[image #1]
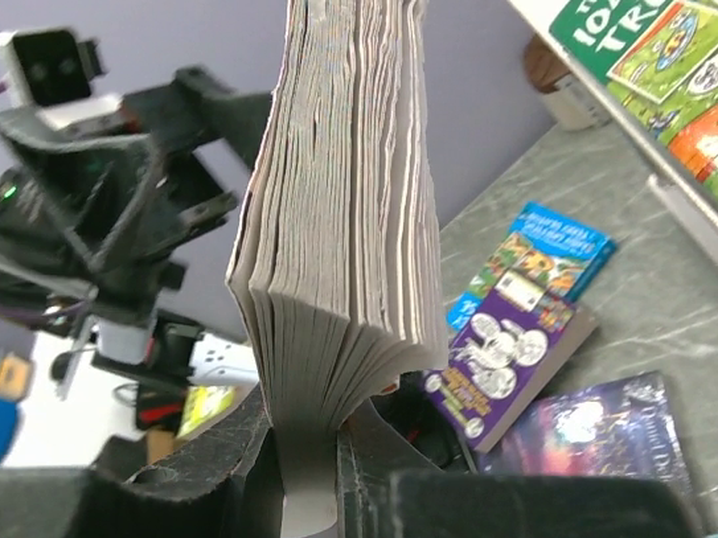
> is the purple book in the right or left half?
right
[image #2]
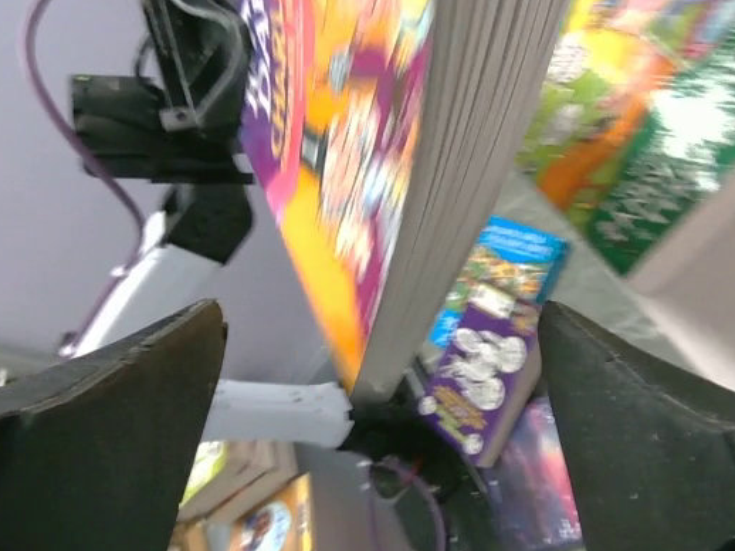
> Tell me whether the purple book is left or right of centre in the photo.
right
